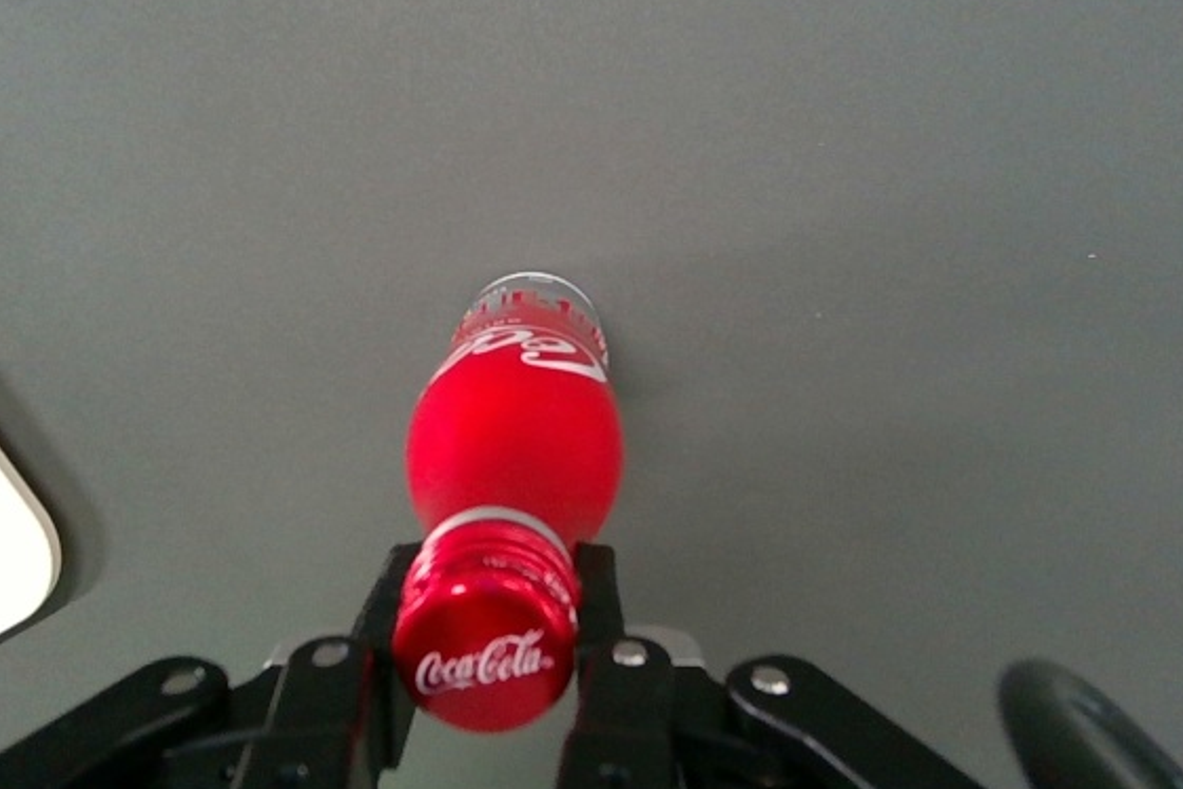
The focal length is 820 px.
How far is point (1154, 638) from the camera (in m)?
0.304
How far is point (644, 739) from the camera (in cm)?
8.6
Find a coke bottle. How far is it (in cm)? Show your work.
Pixel: (515, 431)
Edge pixels: (412, 494), (608, 509)
Size in the image = √((608 − 412)² + (509 − 494)²) = 197 px
Real size ≈ 4.2 cm
Distance = focal length × real size ÷ size in the image = 820 × 4.2 ÷ 197 = 17.5 cm
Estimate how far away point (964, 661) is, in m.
0.312
